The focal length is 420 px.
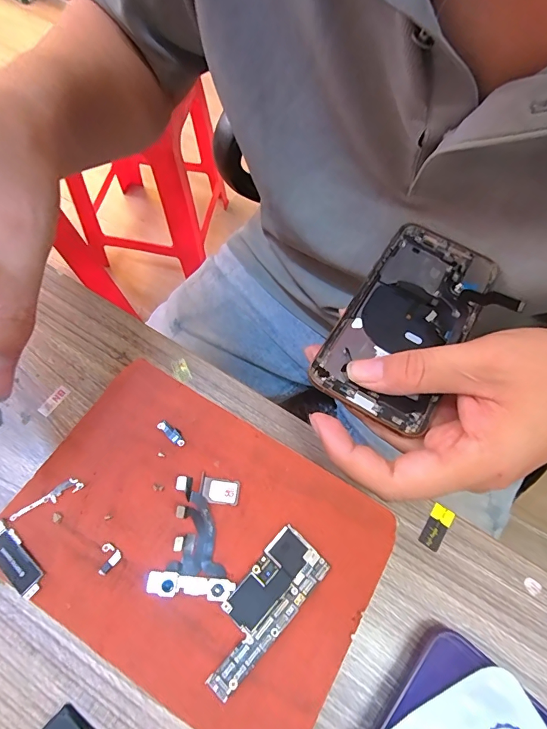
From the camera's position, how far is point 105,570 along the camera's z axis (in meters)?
0.183

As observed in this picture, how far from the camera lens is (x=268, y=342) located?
45.7cm

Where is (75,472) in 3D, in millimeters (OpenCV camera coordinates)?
(-95, 52, 201)

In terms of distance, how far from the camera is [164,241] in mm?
1287

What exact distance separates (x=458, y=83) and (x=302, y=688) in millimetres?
285

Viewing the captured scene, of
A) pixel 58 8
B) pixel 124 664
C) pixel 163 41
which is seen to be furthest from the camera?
pixel 58 8

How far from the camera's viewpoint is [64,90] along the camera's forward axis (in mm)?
225

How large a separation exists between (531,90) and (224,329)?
0.329m

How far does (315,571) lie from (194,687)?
6.5 centimetres

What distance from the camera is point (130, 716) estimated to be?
7.70 inches

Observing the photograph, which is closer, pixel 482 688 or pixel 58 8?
pixel 482 688

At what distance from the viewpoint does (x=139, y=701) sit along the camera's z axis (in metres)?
0.198

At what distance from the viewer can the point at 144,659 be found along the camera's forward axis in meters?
0.171

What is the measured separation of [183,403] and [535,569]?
0.691ft

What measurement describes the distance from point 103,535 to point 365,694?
5.83 inches

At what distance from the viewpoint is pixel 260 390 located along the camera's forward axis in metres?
0.485

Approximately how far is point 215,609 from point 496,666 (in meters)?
0.131

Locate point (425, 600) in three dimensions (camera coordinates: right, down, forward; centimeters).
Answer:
(7.9, 12.3, 21.9)

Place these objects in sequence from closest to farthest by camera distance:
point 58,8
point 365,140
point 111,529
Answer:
1. point 111,529
2. point 365,140
3. point 58,8

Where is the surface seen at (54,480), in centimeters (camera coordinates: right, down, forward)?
(-10.4, 5.5, 19.9)

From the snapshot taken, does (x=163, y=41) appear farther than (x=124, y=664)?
Yes

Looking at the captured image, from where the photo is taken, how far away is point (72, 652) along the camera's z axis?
0.205m
